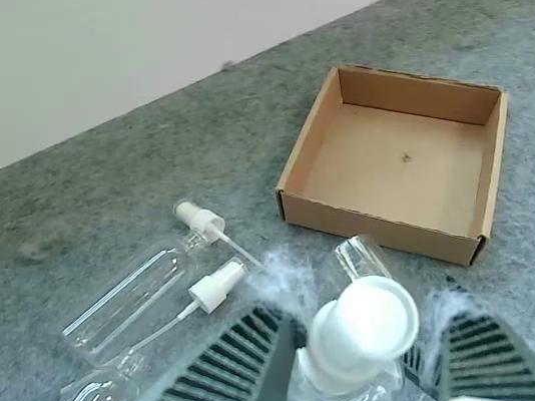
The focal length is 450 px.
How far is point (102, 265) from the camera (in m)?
0.358
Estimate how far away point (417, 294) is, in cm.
32.6
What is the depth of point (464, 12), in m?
0.519
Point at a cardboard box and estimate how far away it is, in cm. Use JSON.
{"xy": [401, 171], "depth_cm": 38.9}
